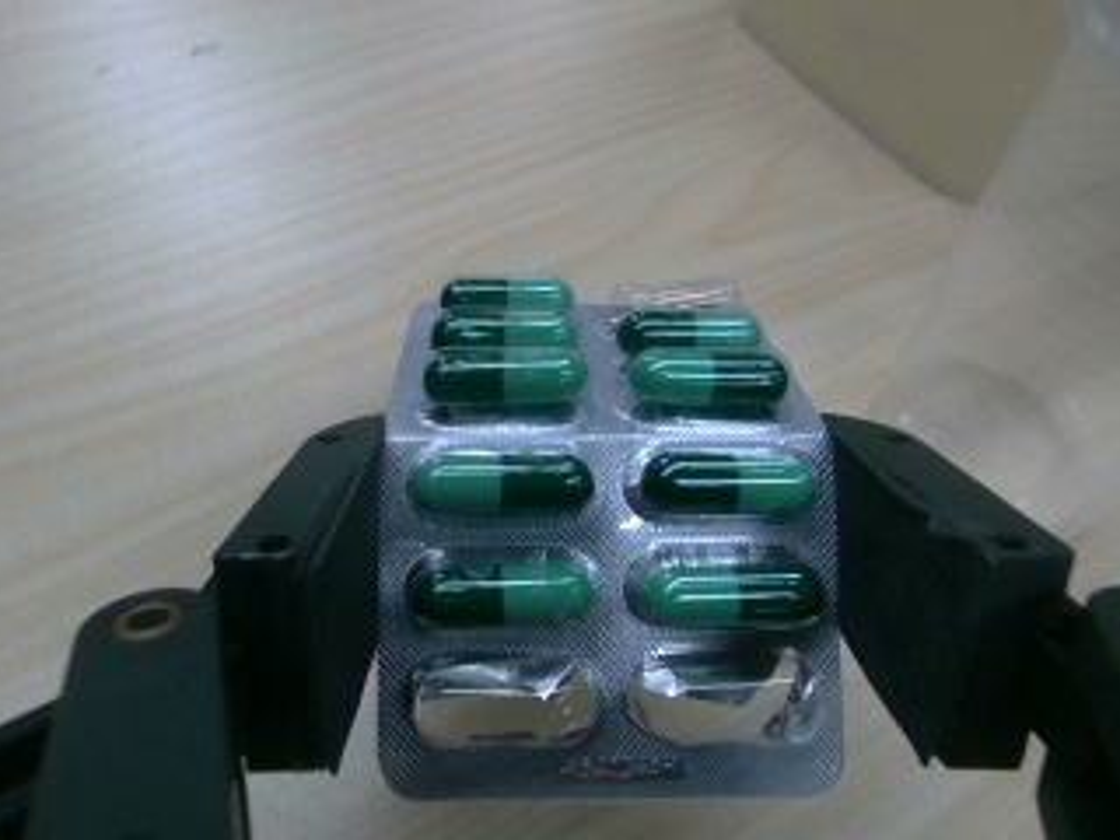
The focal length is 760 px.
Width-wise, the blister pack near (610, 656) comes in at 5.4 cm.
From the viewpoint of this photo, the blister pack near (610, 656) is 8.6 cm away.
